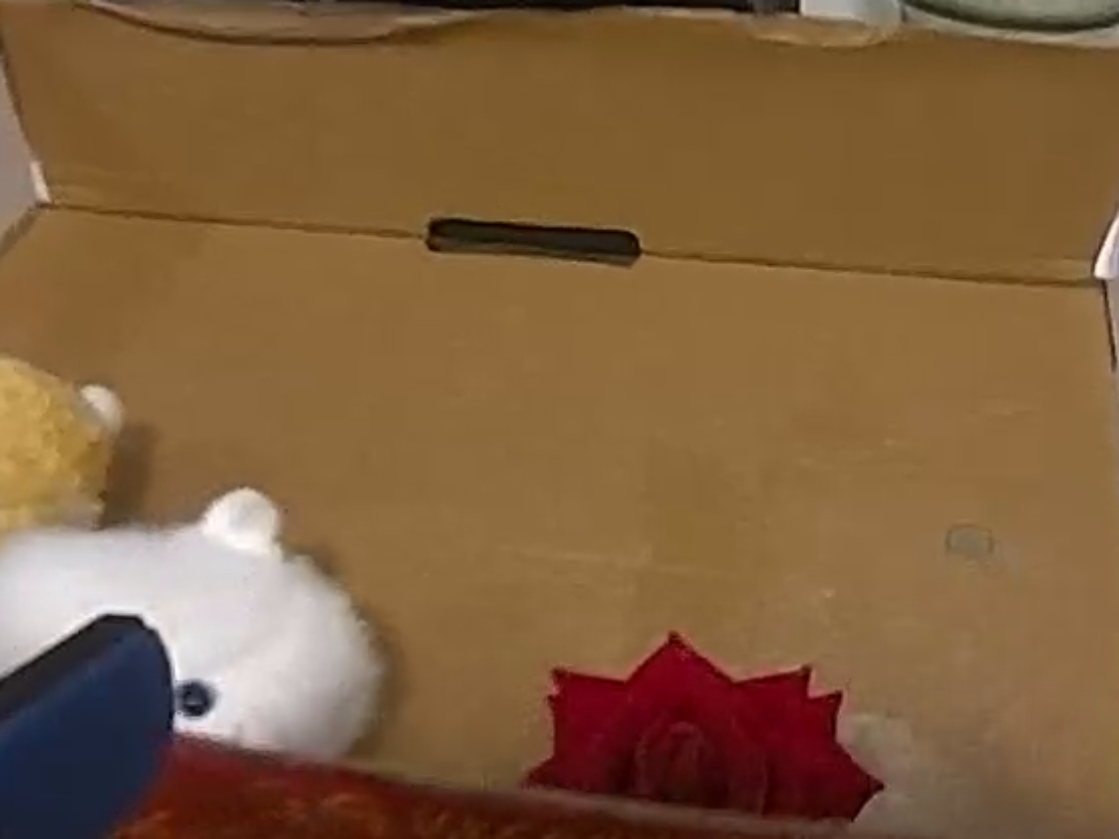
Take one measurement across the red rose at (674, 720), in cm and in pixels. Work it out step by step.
Actual size: about 5.5 cm
Opposite edges: (547, 703), (846, 745)
Size in the image = sqrt((846 - 547)^2 + (745 - 703)^2) = 302 px
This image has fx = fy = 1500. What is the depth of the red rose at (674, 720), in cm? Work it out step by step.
Depth = focal length * actual size / size in the image = 1500 * 5.5 / 302 = 27.3 cm
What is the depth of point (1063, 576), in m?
0.305
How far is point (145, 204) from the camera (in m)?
0.422
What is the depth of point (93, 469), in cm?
28.6
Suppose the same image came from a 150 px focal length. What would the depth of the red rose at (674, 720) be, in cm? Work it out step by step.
Depth = focal length * actual size / size in the image = 150 * 5.5 / 302 = 2.7 cm
